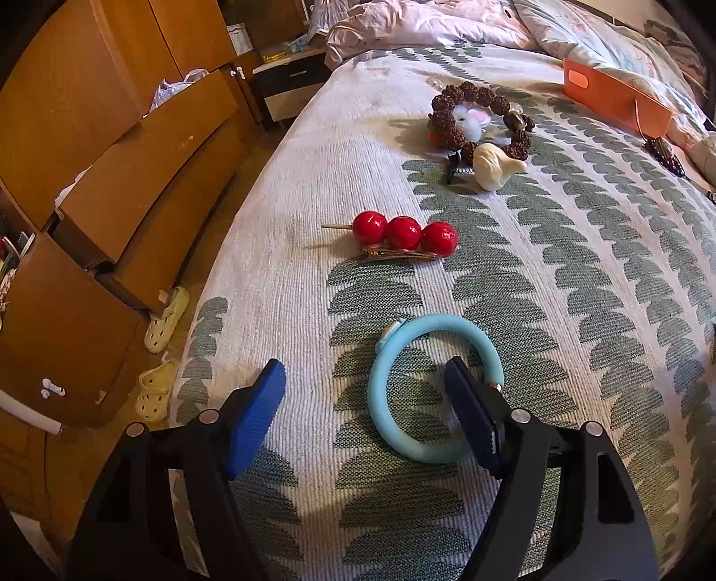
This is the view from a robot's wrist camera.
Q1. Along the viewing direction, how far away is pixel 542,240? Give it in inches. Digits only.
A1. 5.5

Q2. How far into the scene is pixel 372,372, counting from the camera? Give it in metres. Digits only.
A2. 0.104

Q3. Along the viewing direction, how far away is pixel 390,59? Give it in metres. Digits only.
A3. 0.477

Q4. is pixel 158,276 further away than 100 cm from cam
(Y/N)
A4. N

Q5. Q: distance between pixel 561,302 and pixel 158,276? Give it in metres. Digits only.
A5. 0.877

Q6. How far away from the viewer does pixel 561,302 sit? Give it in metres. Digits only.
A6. 0.117

